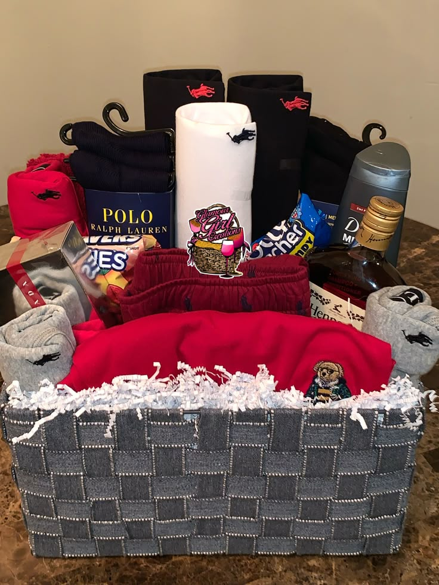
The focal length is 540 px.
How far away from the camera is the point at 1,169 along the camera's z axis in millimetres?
1606

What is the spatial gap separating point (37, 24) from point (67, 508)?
4.69ft

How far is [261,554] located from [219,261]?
1.04ft

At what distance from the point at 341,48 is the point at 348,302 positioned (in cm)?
105

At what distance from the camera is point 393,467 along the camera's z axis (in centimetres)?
53

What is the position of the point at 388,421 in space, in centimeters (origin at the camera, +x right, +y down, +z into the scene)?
(16, 12, 50)

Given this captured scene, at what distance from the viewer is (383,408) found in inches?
19.5

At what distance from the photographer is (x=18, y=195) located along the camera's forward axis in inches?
28.8

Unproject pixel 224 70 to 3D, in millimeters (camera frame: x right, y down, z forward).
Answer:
(15, -665, 1620)

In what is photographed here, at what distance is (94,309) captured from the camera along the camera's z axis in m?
0.63

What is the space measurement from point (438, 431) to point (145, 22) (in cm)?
142

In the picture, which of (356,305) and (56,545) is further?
(356,305)

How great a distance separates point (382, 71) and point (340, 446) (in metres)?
1.18

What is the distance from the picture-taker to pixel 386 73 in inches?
55.0

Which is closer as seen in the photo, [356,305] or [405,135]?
[356,305]

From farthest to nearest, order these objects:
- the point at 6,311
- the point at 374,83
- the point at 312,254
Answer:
the point at 374,83 > the point at 312,254 > the point at 6,311

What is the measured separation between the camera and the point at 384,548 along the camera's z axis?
55 cm

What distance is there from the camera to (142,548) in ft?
1.82

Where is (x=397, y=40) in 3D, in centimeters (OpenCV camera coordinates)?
(44, -63, 134)

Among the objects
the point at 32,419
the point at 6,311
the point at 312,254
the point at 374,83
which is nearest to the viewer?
the point at 32,419

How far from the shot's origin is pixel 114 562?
55 cm

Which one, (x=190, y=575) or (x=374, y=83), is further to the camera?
(x=374, y=83)

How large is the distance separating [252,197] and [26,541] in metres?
0.52
